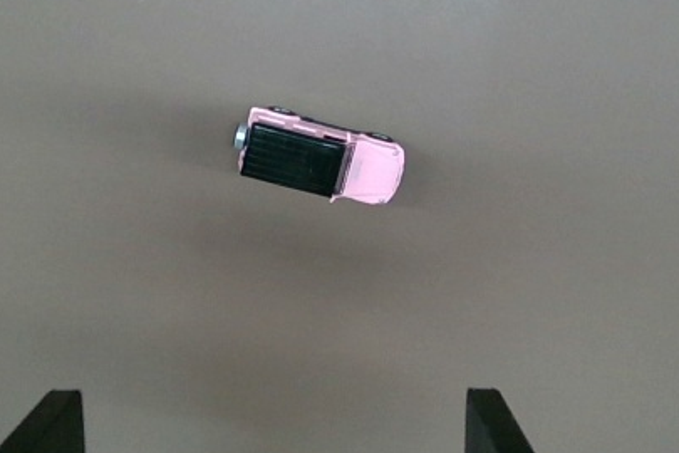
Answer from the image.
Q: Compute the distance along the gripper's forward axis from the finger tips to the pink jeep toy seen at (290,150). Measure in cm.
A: 31.5 centimetres
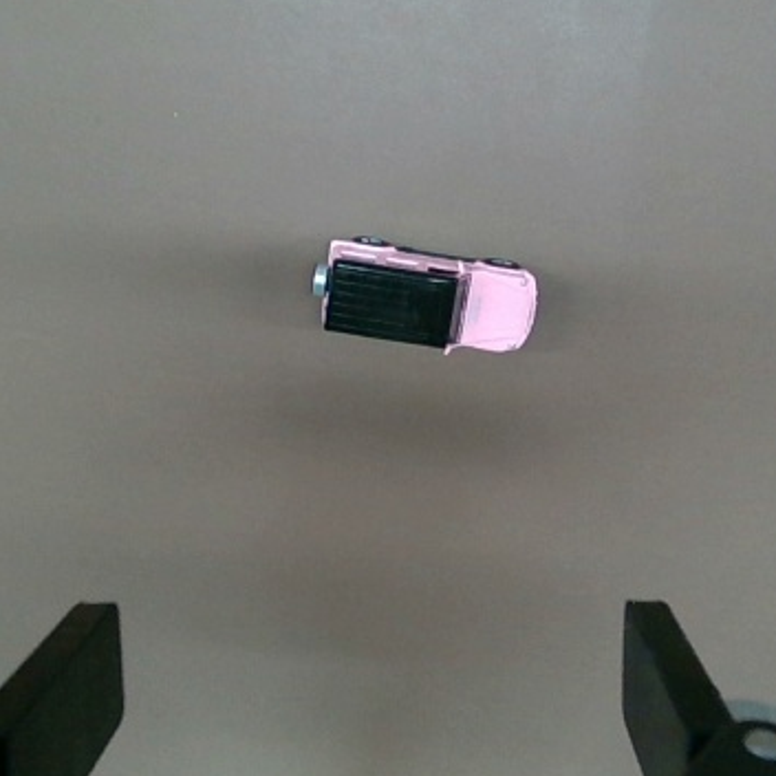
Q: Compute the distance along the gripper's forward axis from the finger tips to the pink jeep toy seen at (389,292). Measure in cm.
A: 31.8 centimetres
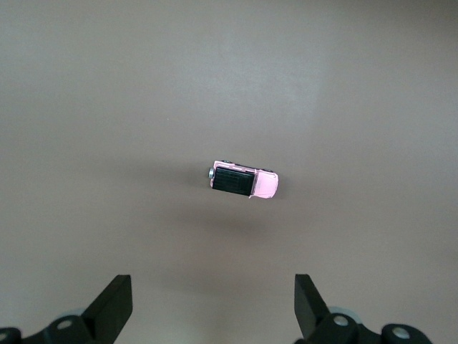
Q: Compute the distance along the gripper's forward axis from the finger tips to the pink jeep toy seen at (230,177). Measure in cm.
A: 33.6 centimetres
